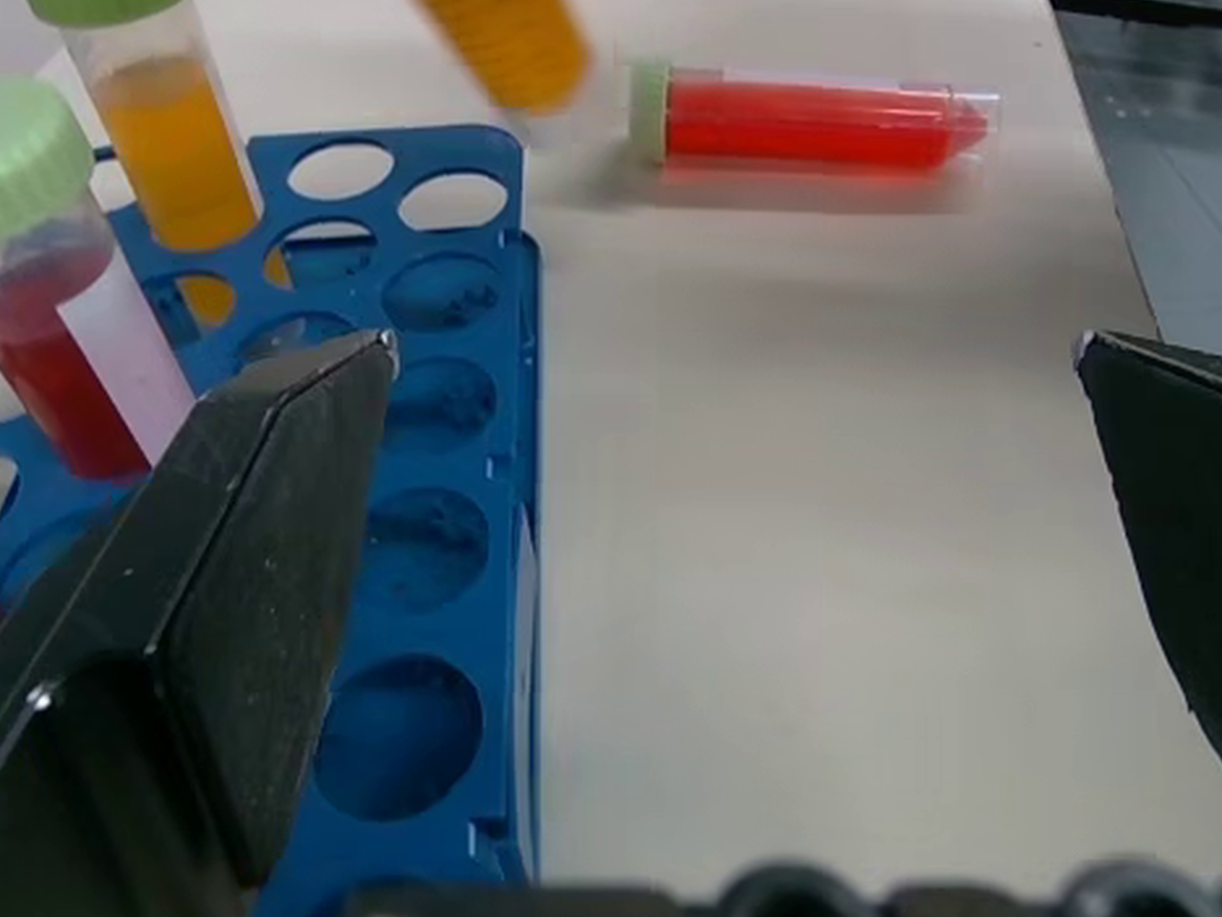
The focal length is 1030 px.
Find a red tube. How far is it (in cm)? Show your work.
Location: (810, 121)
Edge pixels: (630, 113), (979, 144)
Size in the image = sqrt((979 - 630)^2 + (144 - 113)^2) = 350 px
Physical size: about 11.3 cm
Depth = focal length * physical size / size in the image = 1030 * 11.3 / 350 = 33.3 cm
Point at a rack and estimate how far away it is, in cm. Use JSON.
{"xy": [439, 555], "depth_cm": 19.9}
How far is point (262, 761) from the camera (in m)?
0.069
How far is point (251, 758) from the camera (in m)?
0.068
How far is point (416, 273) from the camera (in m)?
0.253
